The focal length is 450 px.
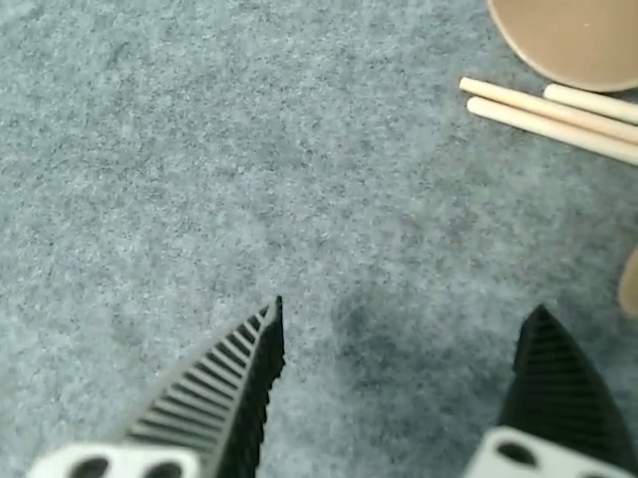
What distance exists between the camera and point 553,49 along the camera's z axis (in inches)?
5.93

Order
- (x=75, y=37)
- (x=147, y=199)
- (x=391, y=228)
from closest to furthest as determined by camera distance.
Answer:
(x=391, y=228)
(x=147, y=199)
(x=75, y=37)

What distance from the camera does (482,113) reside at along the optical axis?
15.5 cm

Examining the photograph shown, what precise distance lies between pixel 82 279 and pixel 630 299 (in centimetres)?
18.5

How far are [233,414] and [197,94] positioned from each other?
0.146 metres

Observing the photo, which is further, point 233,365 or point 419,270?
point 419,270

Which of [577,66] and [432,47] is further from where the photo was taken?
[432,47]

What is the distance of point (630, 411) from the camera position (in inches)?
4.71

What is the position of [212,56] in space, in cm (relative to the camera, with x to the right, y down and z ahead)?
(-4.5, -8.0, 19.6)

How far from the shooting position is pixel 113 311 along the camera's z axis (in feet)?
0.546

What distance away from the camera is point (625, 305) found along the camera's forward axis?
0.418ft

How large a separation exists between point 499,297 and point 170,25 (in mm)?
184

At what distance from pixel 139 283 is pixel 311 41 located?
11.8cm

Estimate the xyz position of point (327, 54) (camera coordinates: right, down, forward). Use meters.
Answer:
(0.004, -0.075, 0.182)

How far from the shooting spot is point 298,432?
0.138 m

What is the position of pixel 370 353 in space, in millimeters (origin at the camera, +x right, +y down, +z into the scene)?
(17, 35, 140)

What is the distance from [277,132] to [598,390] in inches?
5.24

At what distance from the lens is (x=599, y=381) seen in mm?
90

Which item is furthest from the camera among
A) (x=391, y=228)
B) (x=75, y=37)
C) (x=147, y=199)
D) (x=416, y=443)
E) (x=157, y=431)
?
(x=75, y=37)

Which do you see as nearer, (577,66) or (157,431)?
(157,431)

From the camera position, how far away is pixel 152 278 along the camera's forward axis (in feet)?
0.548

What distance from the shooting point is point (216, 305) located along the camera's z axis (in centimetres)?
15.8
